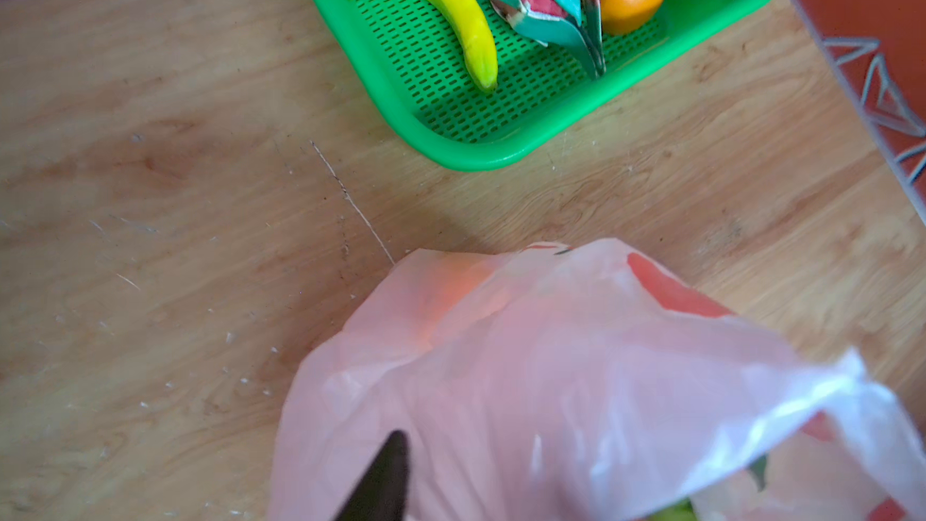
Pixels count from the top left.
What's the left-right and up-down distance between where the gripper is pointing and the basket at (511, 155) in mm? Right by 24 millimeters, up by 34 millimeters
In the direction the gripper is pointing, how far off is the basket at (511, 155) in mm? 163 millimeters
